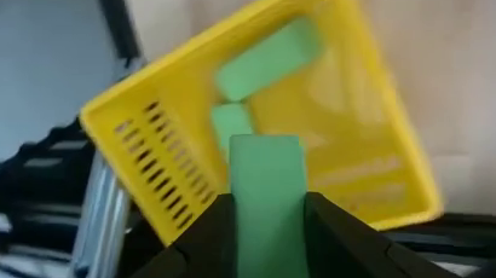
Q: If the image is covered over from the bottom upward, is the light-green eraser block @ (231, 120) hidden before the green eraser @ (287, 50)?
A: yes
Q: Measuring distance in pixels from the image's bottom edge, which of the light-green eraser block @ (231, 120) or the green eraser is farther?
A: the green eraser
